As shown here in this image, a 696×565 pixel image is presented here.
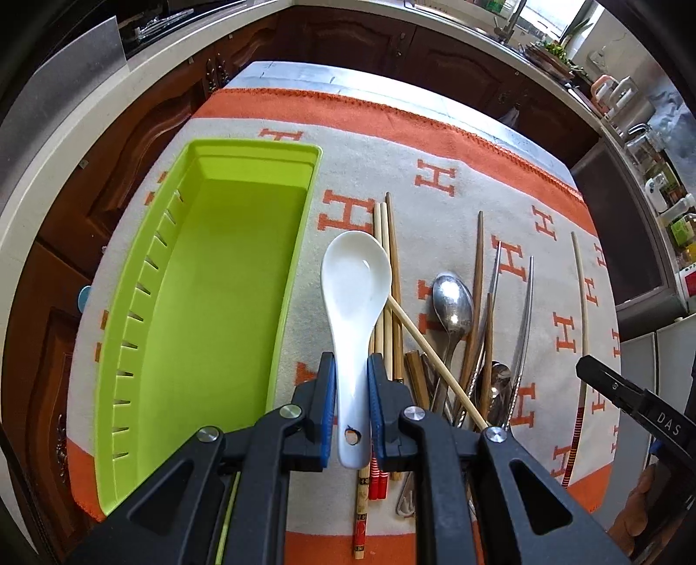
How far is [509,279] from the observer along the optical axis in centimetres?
23.2

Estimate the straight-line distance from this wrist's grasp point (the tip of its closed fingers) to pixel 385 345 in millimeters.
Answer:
63

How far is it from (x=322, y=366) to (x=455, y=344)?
0.415 feet

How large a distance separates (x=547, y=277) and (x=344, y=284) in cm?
25.9

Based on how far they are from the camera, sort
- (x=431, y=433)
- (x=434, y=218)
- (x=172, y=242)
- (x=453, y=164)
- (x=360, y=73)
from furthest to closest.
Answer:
(x=360, y=73) > (x=453, y=164) > (x=434, y=218) > (x=172, y=242) > (x=431, y=433)

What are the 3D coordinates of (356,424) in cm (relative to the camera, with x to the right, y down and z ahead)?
(0.4, 4.9, 9.4)

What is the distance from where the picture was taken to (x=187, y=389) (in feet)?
0.506

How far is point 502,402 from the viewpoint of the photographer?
18.3cm

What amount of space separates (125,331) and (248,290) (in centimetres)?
9.6

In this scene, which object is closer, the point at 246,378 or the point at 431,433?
the point at 431,433

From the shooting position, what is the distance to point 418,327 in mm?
199

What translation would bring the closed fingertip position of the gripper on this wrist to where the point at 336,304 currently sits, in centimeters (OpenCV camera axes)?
(-0.5, -3.0, 0.0)

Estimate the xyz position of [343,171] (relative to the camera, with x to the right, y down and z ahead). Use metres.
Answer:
(-0.003, -0.118, 0.238)

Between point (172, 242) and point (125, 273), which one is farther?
point (172, 242)

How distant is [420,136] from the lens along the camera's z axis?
0.282 metres

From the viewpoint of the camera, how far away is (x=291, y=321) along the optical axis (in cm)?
18.5

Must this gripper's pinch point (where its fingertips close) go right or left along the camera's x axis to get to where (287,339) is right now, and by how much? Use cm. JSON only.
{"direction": "left", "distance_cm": 4.1}

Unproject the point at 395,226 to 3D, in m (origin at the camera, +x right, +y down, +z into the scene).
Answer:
(0.042, -0.060, 0.225)

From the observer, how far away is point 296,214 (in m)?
0.211

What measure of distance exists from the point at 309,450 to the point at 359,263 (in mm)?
99

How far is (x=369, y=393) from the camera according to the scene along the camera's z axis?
0.098 metres

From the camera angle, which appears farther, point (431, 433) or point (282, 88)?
point (282, 88)

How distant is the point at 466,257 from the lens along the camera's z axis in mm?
230

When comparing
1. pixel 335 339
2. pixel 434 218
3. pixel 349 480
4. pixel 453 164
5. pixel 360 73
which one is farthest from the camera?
pixel 360 73

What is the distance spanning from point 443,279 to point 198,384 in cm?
20.5

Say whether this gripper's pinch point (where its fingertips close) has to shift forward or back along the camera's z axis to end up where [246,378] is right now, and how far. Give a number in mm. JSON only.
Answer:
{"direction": "forward", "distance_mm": 35}
